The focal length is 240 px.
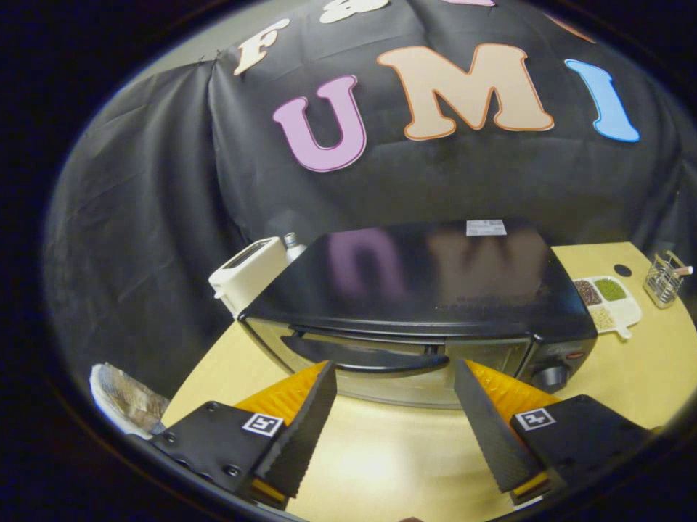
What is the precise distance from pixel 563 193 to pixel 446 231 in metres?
0.407

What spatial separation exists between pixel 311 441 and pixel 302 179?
0.724 metres

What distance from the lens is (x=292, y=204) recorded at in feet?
2.459

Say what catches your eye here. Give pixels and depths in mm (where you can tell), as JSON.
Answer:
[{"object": "white toaster", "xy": [246, 272], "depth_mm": 493}, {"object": "black toaster oven", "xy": [428, 283], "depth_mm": 194}, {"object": "wire holder", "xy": [663, 279]}, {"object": "light wooden table", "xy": [377, 449]}]

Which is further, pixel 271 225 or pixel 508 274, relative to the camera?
pixel 271 225

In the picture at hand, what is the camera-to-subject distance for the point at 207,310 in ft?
2.419

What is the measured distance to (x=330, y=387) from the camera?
0.406 feet

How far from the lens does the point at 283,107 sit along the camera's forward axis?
0.546 metres

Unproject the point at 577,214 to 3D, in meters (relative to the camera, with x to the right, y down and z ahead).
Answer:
(0.540, -0.145, 0.364)

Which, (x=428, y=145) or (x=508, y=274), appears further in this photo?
(x=428, y=145)

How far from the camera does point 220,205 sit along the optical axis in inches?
31.20

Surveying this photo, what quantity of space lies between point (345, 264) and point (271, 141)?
619 millimetres

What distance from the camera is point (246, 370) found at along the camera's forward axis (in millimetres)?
407

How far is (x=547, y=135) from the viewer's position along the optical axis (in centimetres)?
30.6

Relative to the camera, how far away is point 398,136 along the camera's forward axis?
1.602 ft

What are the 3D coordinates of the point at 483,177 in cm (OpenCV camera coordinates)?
(30.0, -23.1, 45.6)

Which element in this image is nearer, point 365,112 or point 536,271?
point 536,271

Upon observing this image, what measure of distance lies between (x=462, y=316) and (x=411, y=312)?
0.039 meters
